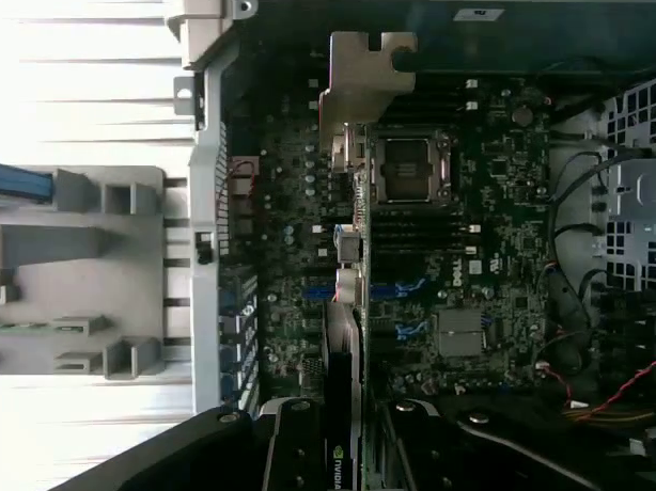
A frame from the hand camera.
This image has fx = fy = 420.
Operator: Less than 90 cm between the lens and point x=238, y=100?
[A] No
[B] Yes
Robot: [B]
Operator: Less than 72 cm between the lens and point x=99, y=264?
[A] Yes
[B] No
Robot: [A]
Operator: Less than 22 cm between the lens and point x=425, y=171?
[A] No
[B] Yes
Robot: [A]
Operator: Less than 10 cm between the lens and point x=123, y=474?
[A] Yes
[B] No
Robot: [A]
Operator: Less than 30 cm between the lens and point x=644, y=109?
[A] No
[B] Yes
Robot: [A]
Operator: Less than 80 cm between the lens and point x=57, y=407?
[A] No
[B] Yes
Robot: [B]
